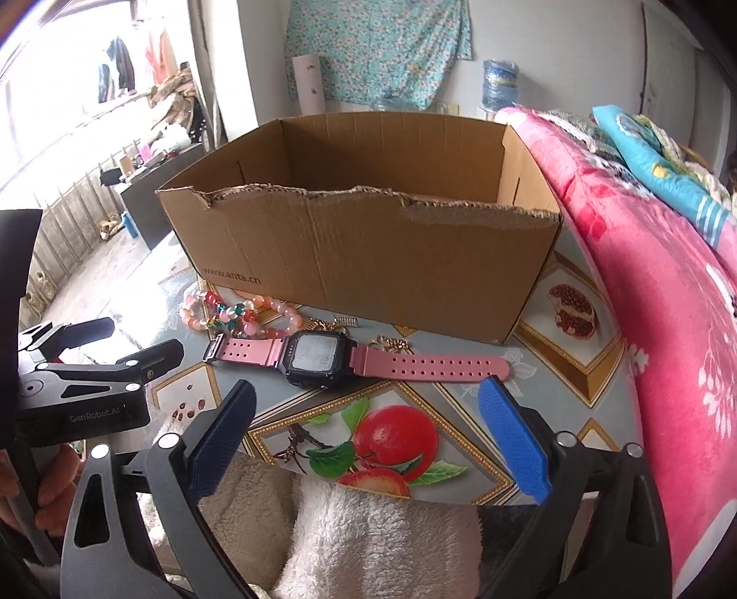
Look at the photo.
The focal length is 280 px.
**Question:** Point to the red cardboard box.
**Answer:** There isn't a red cardboard box in this view.

**Question:** The pink-strapped digital watch @ (317, 355) or the point at (425, 492): which one is nearer the camera? Tell me briefly.
**Answer:** The point at (425, 492), I think.

